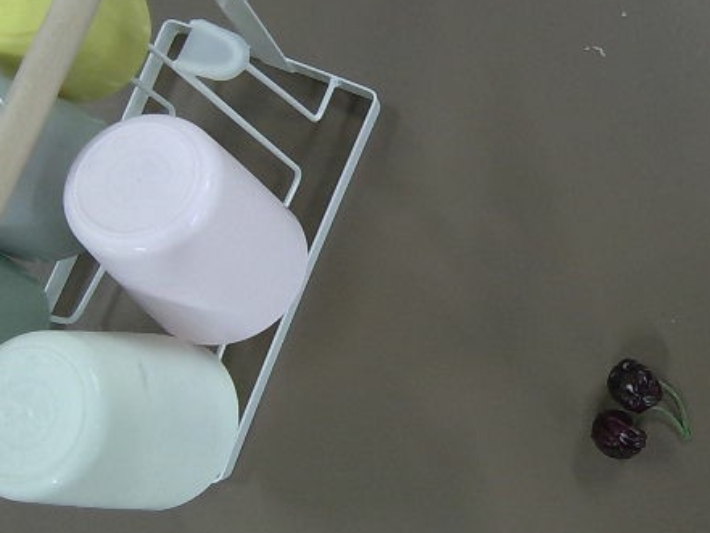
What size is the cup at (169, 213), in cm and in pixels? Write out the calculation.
Physical size ~ 9.8 cm
Edges: (94, 138), (275, 319)
Apparent size = sqrt((275 - 94)**2 + (319 - 138)**2) = 256 px
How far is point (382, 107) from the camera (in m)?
0.424
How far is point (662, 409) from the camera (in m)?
0.393
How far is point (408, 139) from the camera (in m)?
0.421
